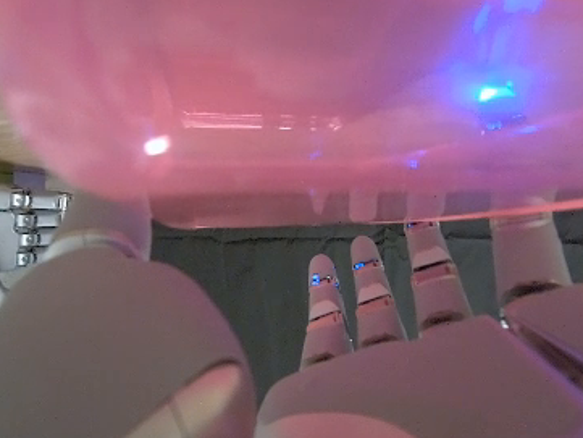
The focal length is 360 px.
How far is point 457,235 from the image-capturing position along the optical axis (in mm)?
691

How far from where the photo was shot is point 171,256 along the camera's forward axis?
95.1 cm

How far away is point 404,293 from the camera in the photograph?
28.74 inches

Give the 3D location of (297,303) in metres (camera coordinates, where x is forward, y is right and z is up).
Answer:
(0.820, 0.014, -0.182)

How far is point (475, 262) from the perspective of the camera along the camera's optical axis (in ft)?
2.249

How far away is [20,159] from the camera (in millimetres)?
356

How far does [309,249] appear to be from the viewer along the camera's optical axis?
31.24 inches

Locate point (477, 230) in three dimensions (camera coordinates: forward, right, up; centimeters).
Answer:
(67.9, 34.6, -2.2)

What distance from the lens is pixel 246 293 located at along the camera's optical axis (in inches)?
34.28

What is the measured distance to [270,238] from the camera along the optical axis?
82.6 centimetres

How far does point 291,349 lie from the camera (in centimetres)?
84.2
